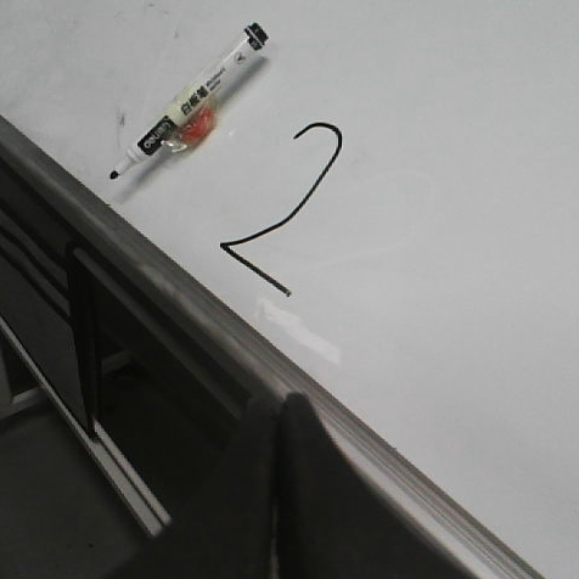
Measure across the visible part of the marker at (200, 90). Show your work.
True size ~ 14.5 cm
Endpoints: (112, 178), (262, 30)
Size in the image = sqrt((262 - 112)**2 + (178 - 30)**2) = 211 px
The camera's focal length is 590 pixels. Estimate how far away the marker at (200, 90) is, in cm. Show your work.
Depth = focal length * true size / size in the image = 590 * 14.5 / 211 = 40.5 cm
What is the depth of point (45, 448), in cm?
125.8
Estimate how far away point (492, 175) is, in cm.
28.2
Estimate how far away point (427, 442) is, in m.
0.256
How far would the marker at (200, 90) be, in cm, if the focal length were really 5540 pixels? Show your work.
Depth = focal length * true size / size in the image = 5540 * 14.5 / 211 = 380.7 cm
